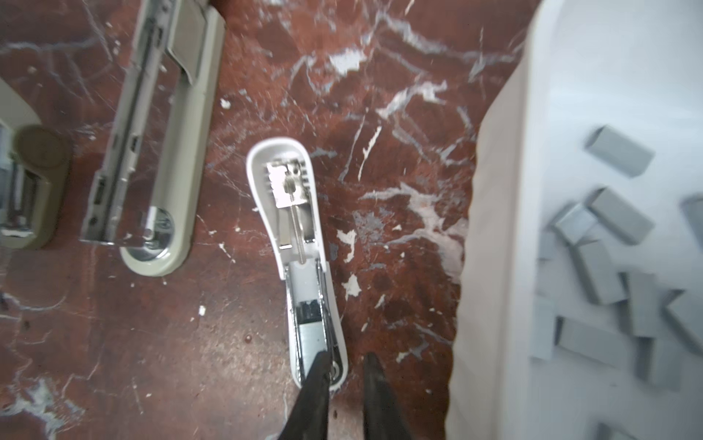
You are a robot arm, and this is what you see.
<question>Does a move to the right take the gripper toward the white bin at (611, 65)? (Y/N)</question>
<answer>Y.</answer>
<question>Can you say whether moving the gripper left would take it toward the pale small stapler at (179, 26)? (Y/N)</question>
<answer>Y.</answer>
